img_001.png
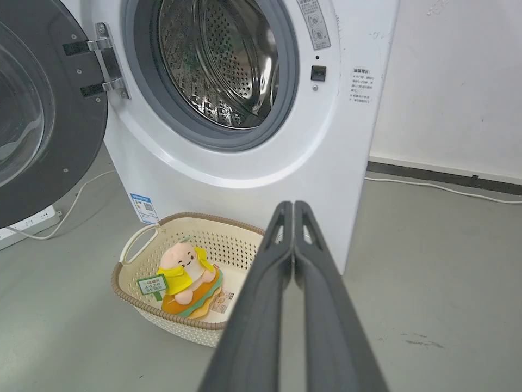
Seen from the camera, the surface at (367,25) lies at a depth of 32.0 cm.
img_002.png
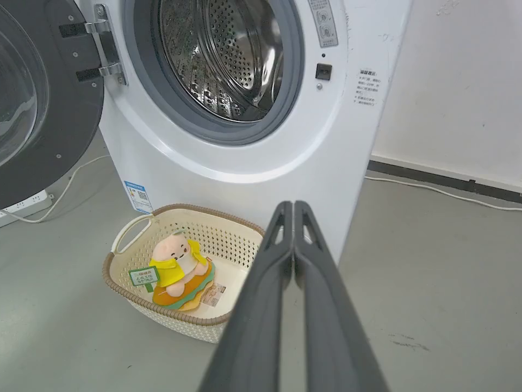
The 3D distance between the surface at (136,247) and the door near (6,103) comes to 33.2 cm.
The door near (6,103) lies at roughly 44.7 cm from the camera.
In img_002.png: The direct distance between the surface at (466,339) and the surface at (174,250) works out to 64.9 cm.
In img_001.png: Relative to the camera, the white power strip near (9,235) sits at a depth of 84.2 cm.
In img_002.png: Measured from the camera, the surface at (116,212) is 86.5 cm away.
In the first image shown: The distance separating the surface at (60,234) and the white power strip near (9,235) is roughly 13.5 cm.
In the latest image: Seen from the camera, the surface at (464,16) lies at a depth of 62.8 cm.
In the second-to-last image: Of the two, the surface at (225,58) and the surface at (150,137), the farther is the surface at (225,58).
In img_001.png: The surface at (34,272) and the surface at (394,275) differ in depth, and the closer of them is the surface at (394,275).
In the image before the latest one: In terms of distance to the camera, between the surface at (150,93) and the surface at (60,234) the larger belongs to the surface at (60,234).
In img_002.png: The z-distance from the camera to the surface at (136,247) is 59.6 cm.
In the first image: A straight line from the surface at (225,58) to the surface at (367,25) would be 51.9 cm long.
